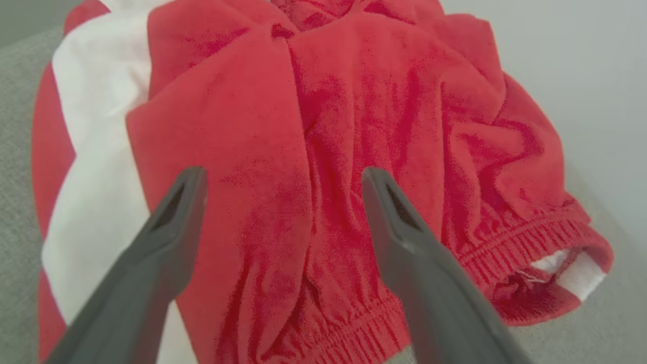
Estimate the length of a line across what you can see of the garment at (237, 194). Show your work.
Real size ≈ 21.3 cm
Opposite edges: (33, 165), (608, 247)
Apparent size = √((608 - 33)² + (247 - 165)²) = 581 px
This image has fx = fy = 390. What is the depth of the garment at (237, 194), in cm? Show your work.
Depth = focal length · real size / apparent size = 390 · 21.3 / 581 = 14.3 cm
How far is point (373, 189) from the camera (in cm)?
9.5
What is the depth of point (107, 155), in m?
0.121
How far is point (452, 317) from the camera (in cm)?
6.5
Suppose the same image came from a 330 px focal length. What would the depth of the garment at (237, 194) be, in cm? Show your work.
Depth = focal length · real size / apparent size = 330 · 21.3 / 581 = 12.1 cm
